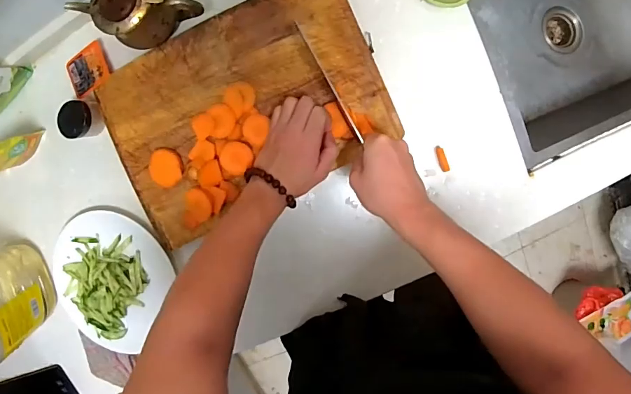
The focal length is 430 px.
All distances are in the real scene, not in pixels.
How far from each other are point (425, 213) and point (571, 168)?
1.171 feet

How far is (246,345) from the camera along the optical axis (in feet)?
2.181

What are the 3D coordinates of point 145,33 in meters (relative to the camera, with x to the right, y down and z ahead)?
(-0.235, -0.211, 0.515)

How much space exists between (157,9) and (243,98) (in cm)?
17.3

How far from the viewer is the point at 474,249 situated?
39.5 centimetres

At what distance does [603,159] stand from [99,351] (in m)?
0.959

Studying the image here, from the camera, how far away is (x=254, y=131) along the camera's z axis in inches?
22.88

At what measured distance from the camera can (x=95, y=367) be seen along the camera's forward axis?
0.685 m

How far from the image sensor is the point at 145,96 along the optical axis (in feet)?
1.894

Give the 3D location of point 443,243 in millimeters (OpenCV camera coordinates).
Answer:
(127, 47, 413)

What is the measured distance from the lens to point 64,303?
25.65 inches

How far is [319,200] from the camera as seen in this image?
2.242 feet

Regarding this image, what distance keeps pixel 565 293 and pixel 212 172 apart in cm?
155.1

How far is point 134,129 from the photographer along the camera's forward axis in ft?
1.925

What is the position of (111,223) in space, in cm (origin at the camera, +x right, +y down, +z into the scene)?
(-32.8, 4.2, 63.1)

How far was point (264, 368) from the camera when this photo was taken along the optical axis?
1.462 metres
